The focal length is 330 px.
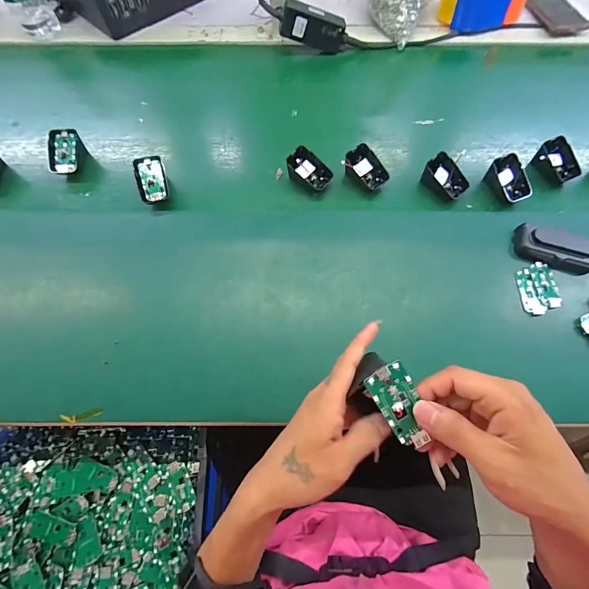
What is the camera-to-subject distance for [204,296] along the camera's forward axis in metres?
0.457

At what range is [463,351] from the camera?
16.91 inches

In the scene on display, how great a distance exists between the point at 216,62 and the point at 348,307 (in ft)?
2.052

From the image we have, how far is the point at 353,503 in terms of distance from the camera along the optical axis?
0.499 metres

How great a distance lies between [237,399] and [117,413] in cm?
14.3

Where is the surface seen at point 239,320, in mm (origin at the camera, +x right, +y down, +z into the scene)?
(-73, 35, 443)

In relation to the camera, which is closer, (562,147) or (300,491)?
(300,491)

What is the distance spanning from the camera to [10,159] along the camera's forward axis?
56.2 cm

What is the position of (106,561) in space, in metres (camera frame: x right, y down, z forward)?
(-0.253, 0.362, 0.454)

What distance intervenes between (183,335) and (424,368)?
319 mm

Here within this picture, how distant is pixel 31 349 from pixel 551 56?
3.462ft

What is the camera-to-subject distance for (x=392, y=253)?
46.9 centimetres

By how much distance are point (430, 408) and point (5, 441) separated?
0.633 metres

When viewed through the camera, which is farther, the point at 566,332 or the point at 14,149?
the point at 14,149

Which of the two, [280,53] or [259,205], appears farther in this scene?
[280,53]

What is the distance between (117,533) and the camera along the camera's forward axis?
46.3 cm

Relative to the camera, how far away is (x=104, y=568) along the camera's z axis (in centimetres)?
45.2

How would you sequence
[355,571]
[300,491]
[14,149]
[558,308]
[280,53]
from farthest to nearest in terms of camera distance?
[280,53], [14,149], [558,308], [355,571], [300,491]

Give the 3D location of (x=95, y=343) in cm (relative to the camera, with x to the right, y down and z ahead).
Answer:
(-25.6, 6.3, 43.8)

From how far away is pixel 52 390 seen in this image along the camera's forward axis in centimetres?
42.4

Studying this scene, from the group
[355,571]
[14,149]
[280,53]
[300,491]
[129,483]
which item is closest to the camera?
[300,491]

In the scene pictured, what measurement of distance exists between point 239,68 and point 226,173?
0.847 ft

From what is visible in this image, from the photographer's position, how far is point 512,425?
0.675ft
